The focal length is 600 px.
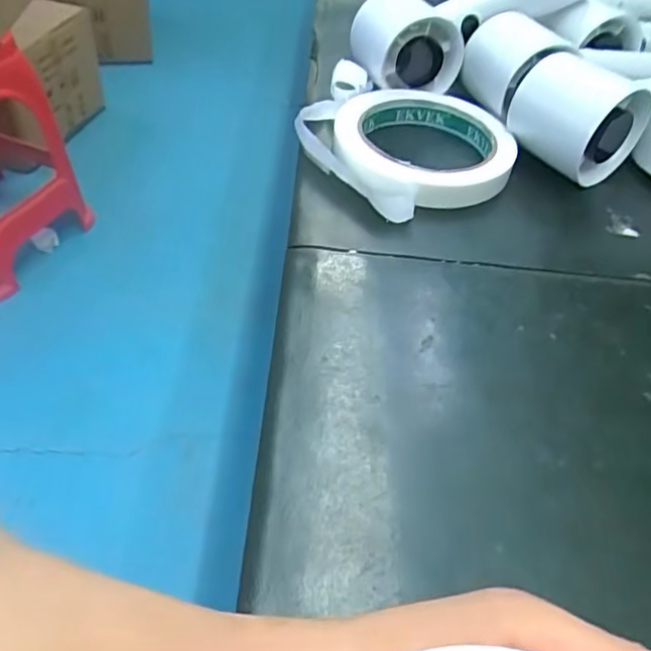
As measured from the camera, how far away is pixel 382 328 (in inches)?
10.22

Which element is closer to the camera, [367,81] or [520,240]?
[520,240]

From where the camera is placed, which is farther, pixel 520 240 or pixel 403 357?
pixel 520 240

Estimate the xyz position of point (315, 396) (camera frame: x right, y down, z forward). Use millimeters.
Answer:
(-4, 28, 233)

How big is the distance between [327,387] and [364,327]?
0.123ft

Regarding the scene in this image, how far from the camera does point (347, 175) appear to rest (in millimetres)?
329

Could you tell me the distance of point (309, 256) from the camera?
288 mm

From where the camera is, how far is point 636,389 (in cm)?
24.9

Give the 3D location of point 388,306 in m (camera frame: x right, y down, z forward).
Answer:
(0.028, -0.008, 0.268)

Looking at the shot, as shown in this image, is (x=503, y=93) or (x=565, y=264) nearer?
(x=565, y=264)

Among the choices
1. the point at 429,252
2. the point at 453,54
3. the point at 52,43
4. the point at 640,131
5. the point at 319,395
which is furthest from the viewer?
the point at 52,43

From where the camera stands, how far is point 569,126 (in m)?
0.34

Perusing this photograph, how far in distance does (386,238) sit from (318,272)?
0.05m

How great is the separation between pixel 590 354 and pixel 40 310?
1.25m

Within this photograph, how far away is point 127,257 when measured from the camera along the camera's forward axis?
1.36m

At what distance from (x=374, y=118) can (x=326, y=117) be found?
0.03 meters

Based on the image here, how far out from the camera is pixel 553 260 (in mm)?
306

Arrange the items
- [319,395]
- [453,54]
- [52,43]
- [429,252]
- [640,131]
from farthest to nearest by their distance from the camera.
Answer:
[52,43]
[453,54]
[640,131]
[429,252]
[319,395]

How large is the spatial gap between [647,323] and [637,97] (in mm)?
128

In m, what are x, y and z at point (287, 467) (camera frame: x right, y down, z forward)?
(-0.013, 0.050, 0.211)

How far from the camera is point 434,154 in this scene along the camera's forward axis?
0.38m

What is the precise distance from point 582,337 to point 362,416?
0.364 feet

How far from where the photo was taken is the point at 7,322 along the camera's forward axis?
1.24 metres
